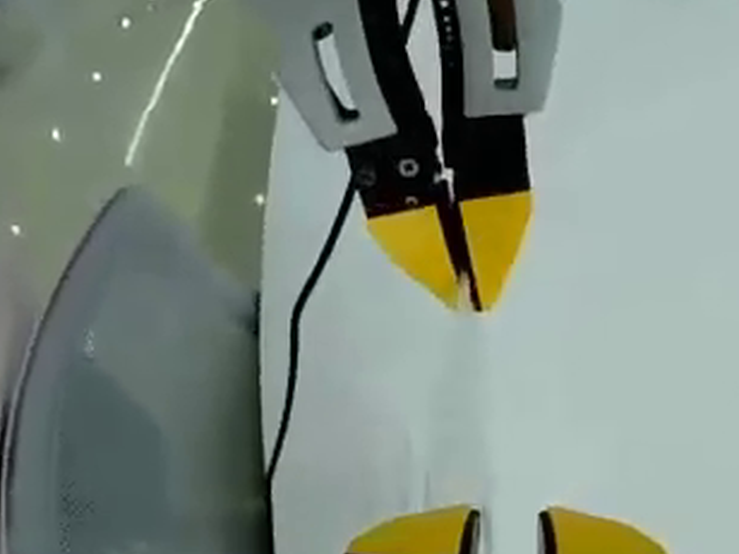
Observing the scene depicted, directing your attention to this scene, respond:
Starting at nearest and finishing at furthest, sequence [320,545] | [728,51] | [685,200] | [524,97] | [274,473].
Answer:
[524,97]
[320,545]
[274,473]
[685,200]
[728,51]

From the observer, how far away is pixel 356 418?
384 mm

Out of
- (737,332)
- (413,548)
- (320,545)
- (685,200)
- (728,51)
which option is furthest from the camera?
(728,51)

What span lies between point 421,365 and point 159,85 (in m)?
2.504

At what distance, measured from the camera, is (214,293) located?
428 millimetres

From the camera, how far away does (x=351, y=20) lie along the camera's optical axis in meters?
0.116

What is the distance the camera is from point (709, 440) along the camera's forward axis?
353mm

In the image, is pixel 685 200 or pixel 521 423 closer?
pixel 521 423

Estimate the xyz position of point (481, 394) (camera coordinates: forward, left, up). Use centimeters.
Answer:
(39.2, -8.7, -9.5)

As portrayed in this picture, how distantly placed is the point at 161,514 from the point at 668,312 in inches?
18.45

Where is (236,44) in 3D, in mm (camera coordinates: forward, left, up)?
(2564, 807, 1258)

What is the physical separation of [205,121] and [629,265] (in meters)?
2.131

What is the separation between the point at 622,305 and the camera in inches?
17.09

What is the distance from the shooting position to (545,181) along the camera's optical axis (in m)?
0.524

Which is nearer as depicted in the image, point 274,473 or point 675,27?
point 274,473

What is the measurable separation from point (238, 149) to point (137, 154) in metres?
0.491

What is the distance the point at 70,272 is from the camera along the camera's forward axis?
29.6cm

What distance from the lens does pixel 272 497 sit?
0.350 meters

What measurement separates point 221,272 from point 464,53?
36.4 centimetres

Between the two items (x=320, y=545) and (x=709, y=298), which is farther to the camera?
(x=709, y=298)

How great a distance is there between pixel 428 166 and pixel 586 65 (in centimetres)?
67.1

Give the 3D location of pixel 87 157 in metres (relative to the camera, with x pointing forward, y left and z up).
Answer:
(2.078, 1.360, 0.527)

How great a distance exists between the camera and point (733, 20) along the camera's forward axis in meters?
0.861
